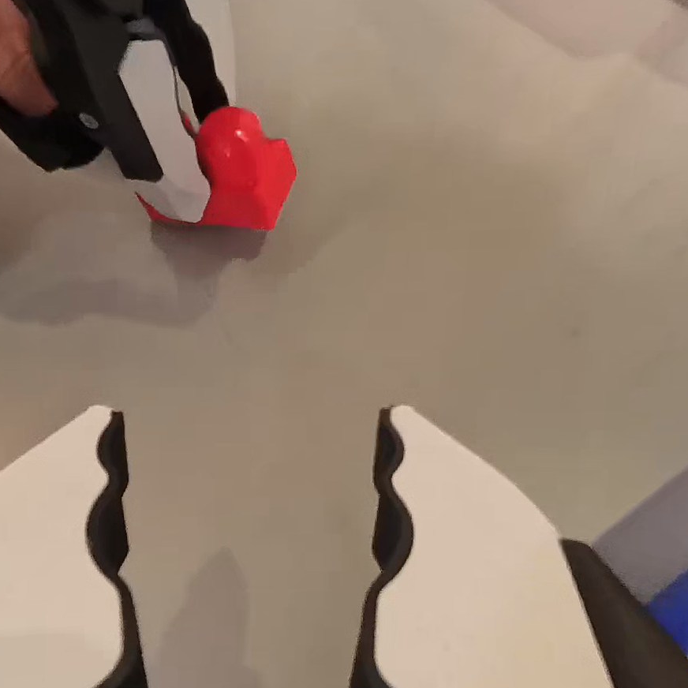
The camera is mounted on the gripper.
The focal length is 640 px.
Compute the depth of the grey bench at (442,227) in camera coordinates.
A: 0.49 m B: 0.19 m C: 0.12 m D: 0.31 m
D
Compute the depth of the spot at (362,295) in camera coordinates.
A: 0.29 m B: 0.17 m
A
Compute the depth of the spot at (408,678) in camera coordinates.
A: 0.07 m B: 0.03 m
A
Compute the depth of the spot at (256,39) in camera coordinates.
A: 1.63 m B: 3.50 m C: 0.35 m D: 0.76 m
C
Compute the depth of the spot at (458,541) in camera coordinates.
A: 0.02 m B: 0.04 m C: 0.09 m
C
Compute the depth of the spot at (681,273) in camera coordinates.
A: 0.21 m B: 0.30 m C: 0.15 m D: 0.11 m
B
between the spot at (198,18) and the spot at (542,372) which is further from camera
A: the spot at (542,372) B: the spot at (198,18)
A
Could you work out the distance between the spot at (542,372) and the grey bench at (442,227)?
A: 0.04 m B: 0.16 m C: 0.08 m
C
